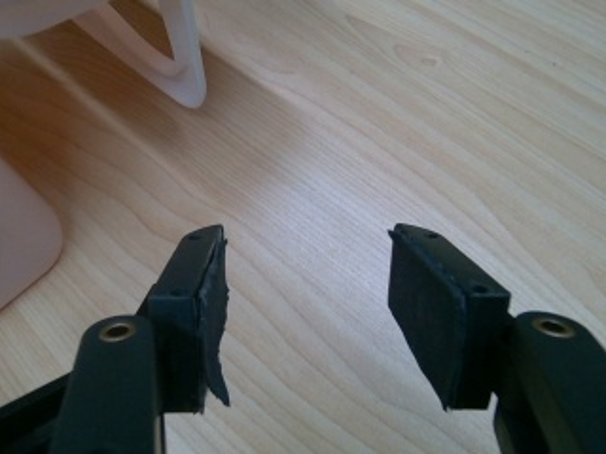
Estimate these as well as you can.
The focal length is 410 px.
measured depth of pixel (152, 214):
0.206 metres
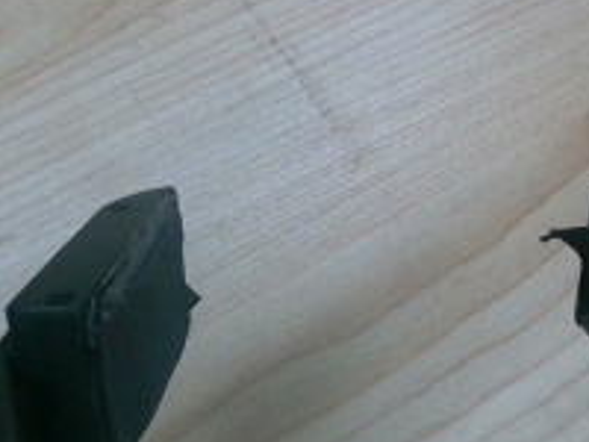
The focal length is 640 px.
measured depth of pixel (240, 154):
0.164 metres
